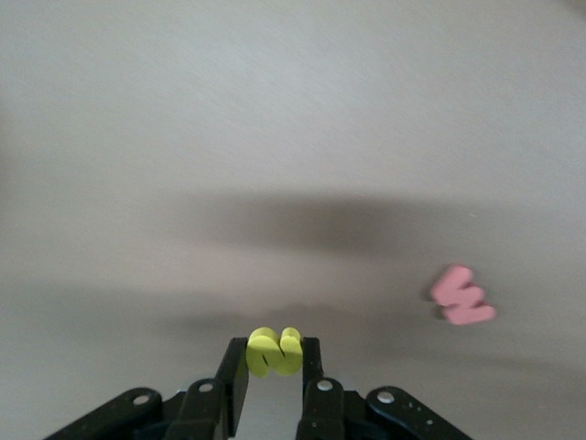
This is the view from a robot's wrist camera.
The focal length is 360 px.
[request] Is the surface at (52,202) more than 0.4 m from where the picture was taken?
[reply] No.
[request] How far is the surface at (453,287) from where the picture was taken (m)? Just the number.
[reply] 0.198
[request] How far is the surface at (572,192) from me, looking through this camera (m)? Just the number.
[reply] 0.190
[request] How far does the camera sit from the surface at (89,322) (m)? Just the number.
[reply] 0.219
[request] Guess how far the surface at (428,405) is from the lens. Answer in m. Just the number.
[reply] 0.221
[request] For this image, determine the depth of the surface at (486,213). Answer in m. Just the number.
[reply] 0.195
